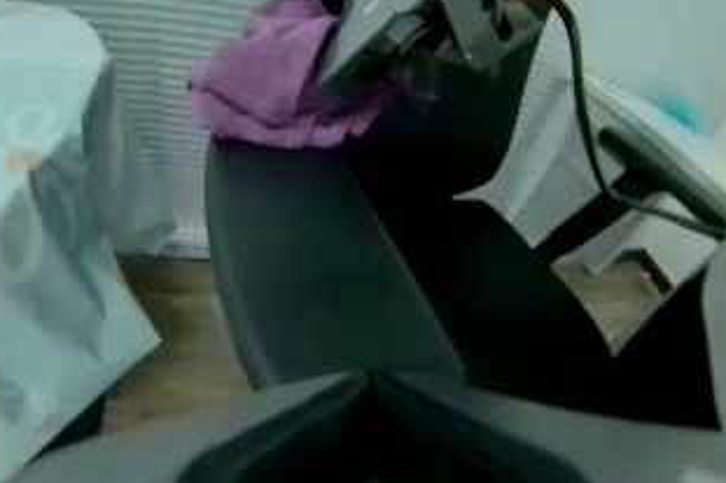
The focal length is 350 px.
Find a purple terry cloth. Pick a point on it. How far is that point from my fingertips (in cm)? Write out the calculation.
Where the fingertips would meet: at (378, 365), depth ≈ 11.0 cm
Purple terry cloth: at (255, 89), depth ≈ 19.7 cm
Forward = object depth − fingertip depth = 19.7 − 11.0 = 8.7 cm
Right of the fingertips ≈ -6.6 cm
Down from the fingertips ≈ -12.1 cm
Total distance = √(forward² + right² + down²) = √(8.7² + (-6.6)² + (-12.1)²) = 16.3 cm
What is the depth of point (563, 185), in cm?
112.2
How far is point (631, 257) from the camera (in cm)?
165.3
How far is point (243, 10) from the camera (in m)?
0.601
